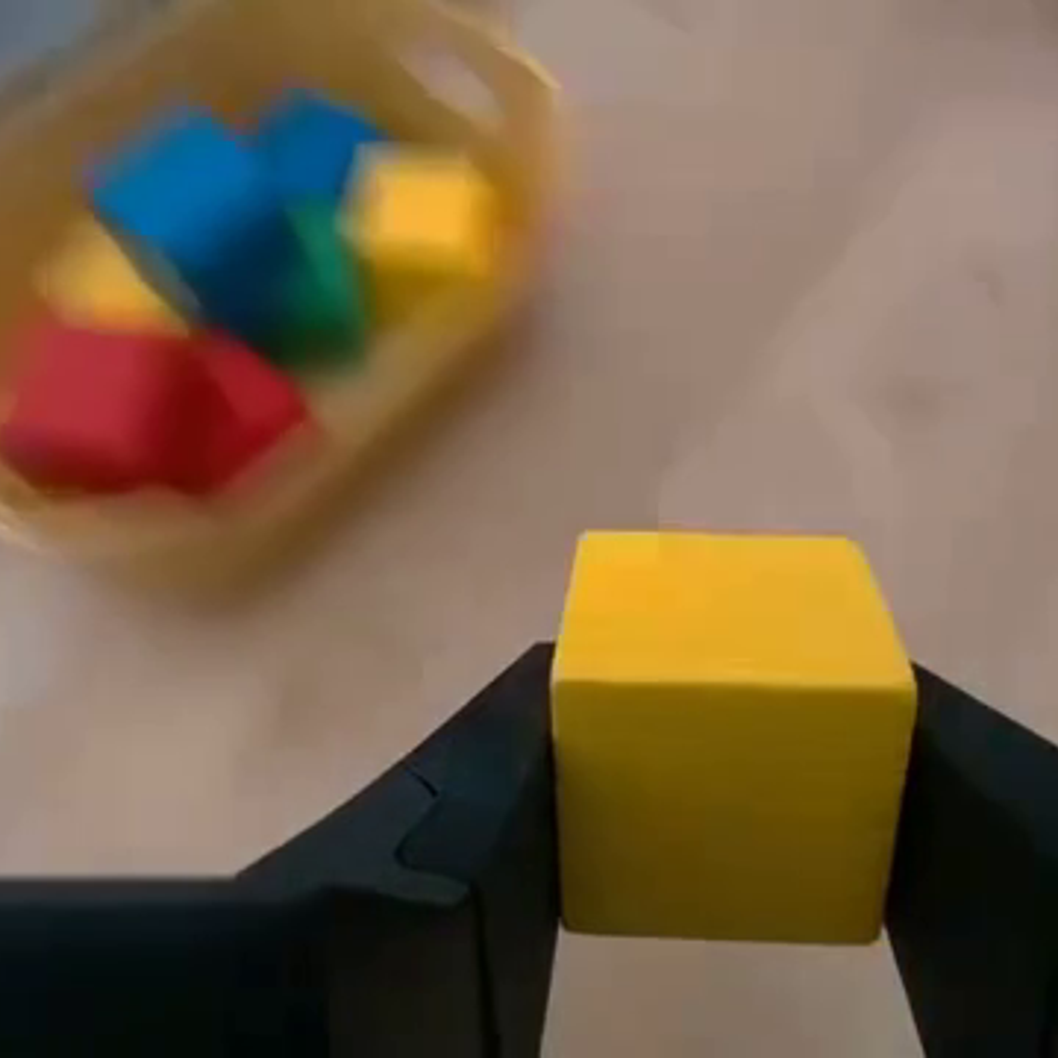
1. need width of the yellow cube at 733,721
a. 2.8 inches
b. 1.2 inches
c. 0.8 inches
d. 1.9 inches
b
